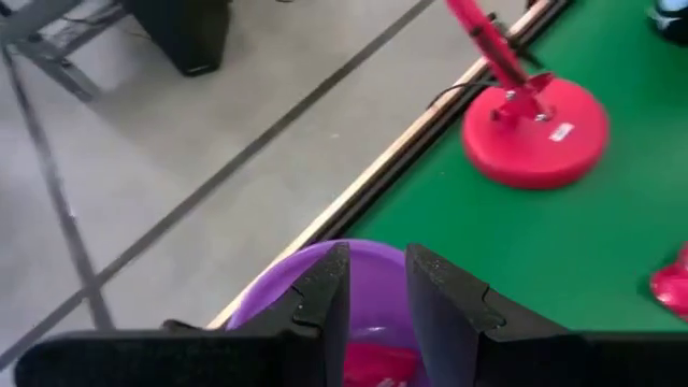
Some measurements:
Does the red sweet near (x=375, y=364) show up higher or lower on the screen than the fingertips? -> Lower
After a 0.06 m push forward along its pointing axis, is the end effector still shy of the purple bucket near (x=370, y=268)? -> Yes
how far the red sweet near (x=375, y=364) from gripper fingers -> About 244 mm
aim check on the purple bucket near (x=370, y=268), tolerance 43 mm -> No
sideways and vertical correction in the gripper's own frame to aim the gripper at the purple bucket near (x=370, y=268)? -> 7 mm to the right, then 84 mm down
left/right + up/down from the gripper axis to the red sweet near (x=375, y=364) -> 15 mm to the right, then 194 mm down
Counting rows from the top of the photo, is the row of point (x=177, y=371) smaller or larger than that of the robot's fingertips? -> Larger
